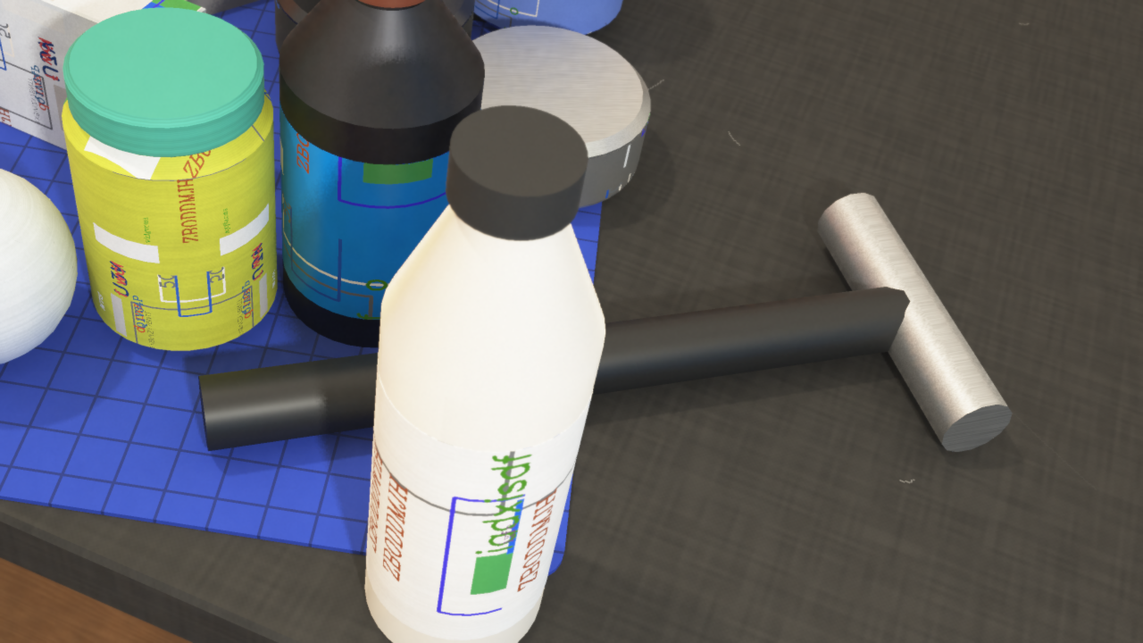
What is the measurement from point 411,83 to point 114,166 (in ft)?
0.301

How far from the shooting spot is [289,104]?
0.415 m

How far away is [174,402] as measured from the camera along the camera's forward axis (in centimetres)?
44.9

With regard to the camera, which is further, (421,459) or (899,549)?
(899,549)

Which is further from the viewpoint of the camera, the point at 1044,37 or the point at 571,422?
the point at 1044,37

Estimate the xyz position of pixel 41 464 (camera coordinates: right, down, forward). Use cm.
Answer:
(-16.9, 4.6, 42.5)

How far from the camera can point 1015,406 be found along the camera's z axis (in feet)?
1.661

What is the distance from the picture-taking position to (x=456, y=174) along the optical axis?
283 millimetres

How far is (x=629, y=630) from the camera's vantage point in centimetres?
41.8

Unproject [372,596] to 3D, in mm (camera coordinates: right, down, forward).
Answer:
(-59, 82, 398)

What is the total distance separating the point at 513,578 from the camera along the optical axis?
371 mm

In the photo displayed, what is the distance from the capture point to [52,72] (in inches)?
19.49

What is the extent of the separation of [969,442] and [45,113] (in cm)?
36.8

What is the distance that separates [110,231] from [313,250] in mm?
66

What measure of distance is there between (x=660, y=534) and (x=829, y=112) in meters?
0.256

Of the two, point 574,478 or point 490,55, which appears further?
point 490,55

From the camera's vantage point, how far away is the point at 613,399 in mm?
480
